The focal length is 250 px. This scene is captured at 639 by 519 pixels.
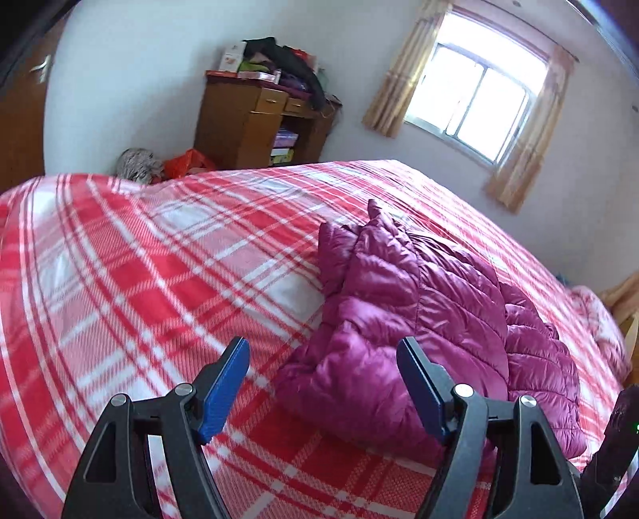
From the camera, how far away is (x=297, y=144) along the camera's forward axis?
1948 mm

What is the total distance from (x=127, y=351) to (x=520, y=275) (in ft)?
2.88

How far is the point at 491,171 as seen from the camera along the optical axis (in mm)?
1620

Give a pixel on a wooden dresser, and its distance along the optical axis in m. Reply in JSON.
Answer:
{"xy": [256, 120], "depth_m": 1.287}

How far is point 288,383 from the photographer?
0.451 feet

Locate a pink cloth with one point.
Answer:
(599, 323)

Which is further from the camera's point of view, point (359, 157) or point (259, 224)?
point (359, 157)

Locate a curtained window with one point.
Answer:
[475, 100]

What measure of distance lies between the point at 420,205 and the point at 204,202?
20.97 inches

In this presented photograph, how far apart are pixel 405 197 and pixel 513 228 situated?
72.66 inches

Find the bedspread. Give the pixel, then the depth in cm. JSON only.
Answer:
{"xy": [140, 288], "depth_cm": 15.0}

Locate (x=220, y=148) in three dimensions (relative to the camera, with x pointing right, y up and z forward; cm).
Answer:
(-69.4, 86.9, 142.6)

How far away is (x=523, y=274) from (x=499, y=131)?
1.75 meters

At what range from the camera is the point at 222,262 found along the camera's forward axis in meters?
0.21

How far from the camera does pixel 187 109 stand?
1256 mm

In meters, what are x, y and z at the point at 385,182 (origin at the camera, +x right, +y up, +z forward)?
(0.185, 0.268, 0.656)

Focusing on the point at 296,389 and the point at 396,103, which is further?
the point at 396,103

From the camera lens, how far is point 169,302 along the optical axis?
0.16 metres

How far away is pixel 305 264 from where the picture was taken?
248 mm

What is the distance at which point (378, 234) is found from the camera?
9.84 inches

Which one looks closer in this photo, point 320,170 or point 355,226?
point 355,226
